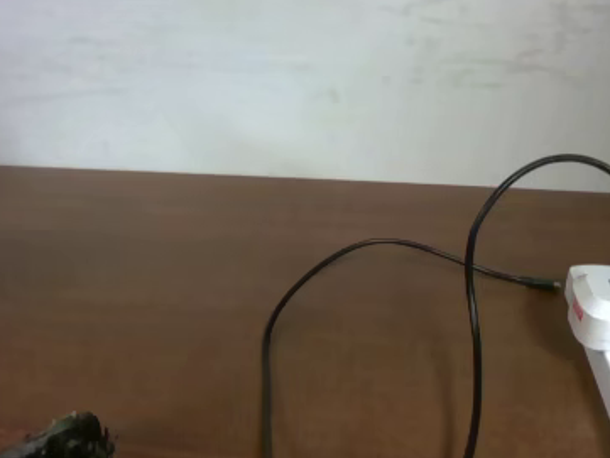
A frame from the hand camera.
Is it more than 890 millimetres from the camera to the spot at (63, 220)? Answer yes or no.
No
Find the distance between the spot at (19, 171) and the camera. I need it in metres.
Approximately 0.688 metres
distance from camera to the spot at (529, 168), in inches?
Approximately 22.0 inches
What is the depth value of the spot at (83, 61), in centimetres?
Approximately 62.8 centimetres
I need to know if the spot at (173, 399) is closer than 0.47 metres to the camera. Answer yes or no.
Yes
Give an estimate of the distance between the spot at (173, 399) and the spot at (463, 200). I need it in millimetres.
Approximately 367 millimetres
